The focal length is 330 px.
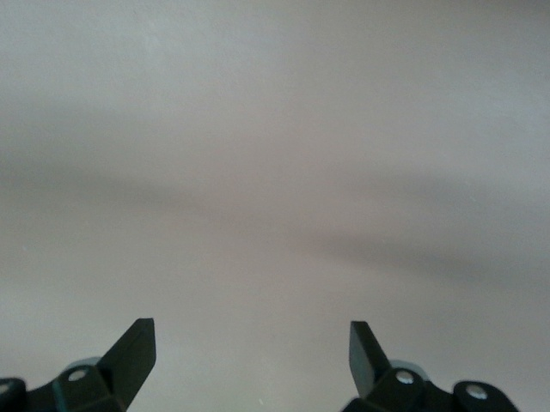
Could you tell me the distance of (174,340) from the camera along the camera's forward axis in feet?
1.827

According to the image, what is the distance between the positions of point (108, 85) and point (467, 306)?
0.596 metres

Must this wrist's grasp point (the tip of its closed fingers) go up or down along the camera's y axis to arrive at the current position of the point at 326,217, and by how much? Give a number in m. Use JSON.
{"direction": "up", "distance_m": 0.045}

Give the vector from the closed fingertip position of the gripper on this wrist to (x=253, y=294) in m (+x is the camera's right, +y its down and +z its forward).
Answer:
(-0.025, 0.076, 0.351)

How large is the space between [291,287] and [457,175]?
0.279 m

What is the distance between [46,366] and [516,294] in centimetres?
79.4

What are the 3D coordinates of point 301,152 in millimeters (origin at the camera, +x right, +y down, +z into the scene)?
(32, -73, 445)

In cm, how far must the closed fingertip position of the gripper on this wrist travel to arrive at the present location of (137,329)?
5.5

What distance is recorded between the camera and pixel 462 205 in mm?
443

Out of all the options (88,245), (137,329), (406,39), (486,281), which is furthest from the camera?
(88,245)

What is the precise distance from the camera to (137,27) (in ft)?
1.381

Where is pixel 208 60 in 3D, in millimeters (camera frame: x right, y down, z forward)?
(-88, -188, 423)

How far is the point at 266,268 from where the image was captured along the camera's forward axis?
1.639 ft

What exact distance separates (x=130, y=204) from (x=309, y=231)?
268 millimetres

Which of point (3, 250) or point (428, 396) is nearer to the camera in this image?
point (428, 396)

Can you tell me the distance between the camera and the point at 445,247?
0.461 metres

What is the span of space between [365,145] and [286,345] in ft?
1.104

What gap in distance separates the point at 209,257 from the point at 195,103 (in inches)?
8.78

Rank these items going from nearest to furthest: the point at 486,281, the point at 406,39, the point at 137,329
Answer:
the point at 137,329
the point at 406,39
the point at 486,281

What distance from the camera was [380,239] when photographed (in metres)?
0.468

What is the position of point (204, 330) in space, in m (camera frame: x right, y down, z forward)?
(-0.119, 0.203, 0.545)

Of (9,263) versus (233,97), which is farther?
(9,263)

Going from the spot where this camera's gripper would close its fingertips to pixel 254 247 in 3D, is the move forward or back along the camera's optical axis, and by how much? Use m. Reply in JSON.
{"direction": "forward", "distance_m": 0.328}

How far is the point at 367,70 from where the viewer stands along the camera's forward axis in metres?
0.408

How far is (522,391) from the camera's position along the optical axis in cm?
51.3

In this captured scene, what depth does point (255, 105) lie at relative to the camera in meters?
0.434

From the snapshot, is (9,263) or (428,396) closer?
(428,396)
